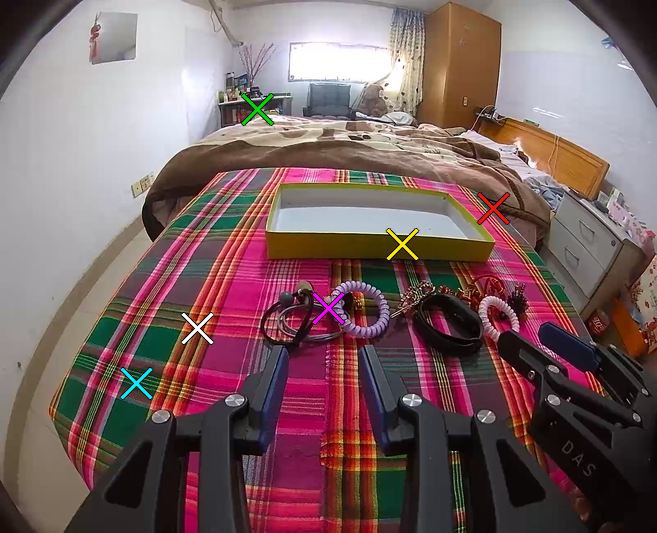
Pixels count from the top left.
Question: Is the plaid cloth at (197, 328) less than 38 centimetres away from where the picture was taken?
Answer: yes

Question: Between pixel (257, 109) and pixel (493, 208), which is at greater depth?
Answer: pixel (257, 109)

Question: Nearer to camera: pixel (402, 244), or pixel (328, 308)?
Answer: pixel (328, 308)

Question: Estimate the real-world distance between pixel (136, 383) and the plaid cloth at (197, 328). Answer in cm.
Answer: 7.5

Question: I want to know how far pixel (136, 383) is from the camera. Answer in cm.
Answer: 14.7

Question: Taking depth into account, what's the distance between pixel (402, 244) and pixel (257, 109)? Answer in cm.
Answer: 281.7

